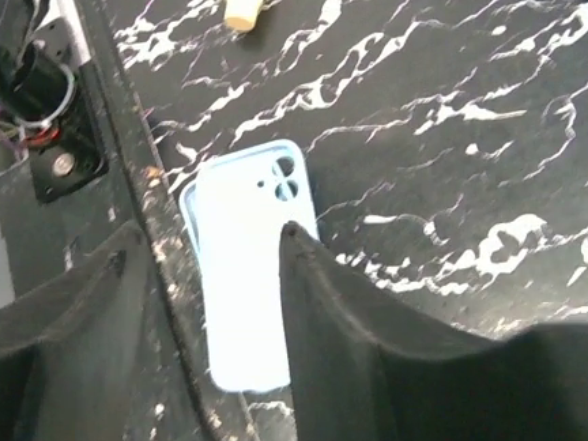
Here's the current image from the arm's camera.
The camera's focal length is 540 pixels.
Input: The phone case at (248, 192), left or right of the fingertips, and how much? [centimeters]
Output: 2.2 centimeters to the right
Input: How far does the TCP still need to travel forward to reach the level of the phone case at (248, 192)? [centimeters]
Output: About 13.8 centimeters
